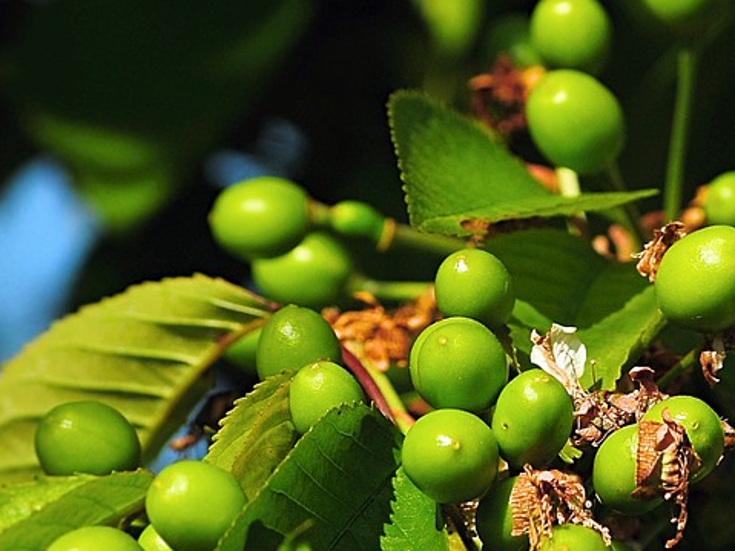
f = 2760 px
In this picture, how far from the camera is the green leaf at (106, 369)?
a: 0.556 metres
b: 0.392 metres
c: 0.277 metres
c: 0.277 metres

